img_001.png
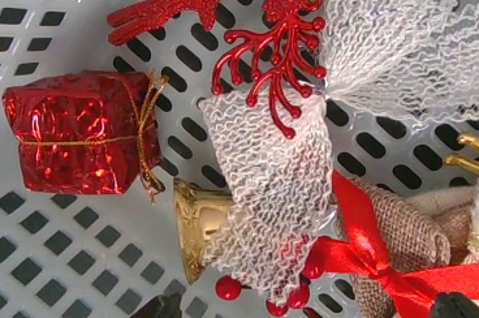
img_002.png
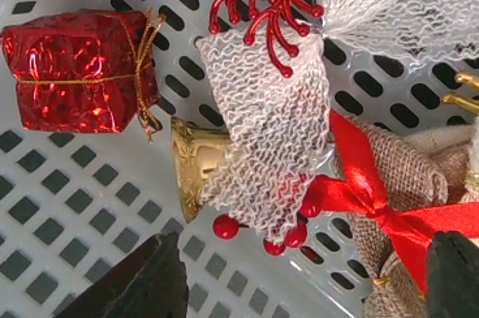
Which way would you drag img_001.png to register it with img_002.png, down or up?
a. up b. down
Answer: a
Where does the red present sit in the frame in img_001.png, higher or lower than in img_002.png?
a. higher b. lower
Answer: b
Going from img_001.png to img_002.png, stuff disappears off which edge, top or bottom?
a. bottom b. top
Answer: b
